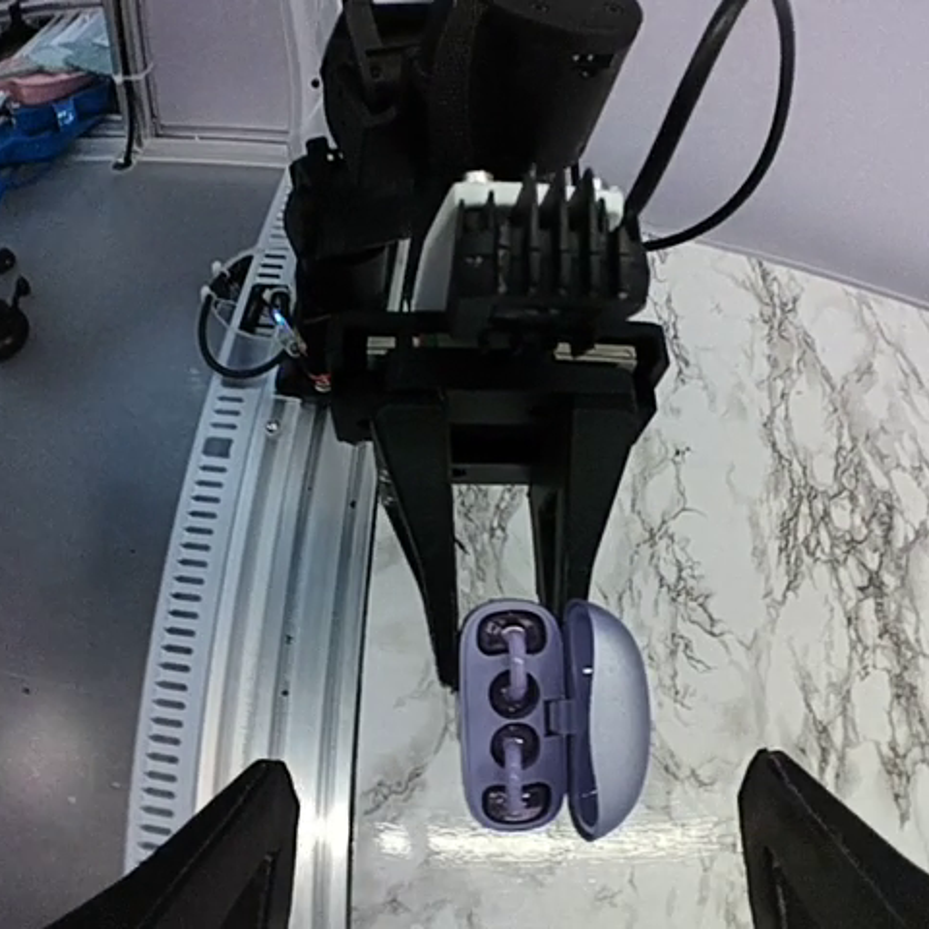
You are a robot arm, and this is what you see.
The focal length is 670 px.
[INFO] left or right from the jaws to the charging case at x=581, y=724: right
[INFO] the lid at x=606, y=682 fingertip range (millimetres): 60
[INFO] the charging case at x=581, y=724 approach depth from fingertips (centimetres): 4.8
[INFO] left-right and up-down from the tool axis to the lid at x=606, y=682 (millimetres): 20 right, 25 down
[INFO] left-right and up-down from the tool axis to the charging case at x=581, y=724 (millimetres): 15 right, 36 down
